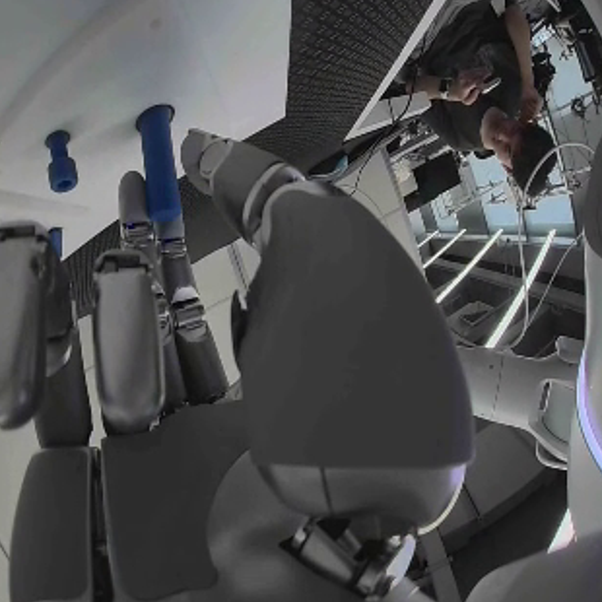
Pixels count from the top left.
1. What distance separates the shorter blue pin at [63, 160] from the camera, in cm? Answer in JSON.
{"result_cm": 6.9}
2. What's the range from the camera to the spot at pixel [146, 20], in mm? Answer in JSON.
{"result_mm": 57}
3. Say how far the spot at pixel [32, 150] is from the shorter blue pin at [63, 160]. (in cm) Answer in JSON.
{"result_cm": 2.2}
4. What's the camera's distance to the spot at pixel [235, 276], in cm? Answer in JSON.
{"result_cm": 149.8}
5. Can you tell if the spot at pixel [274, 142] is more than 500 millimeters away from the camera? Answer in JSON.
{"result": false}
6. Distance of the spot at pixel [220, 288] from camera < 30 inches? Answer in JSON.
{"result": false}
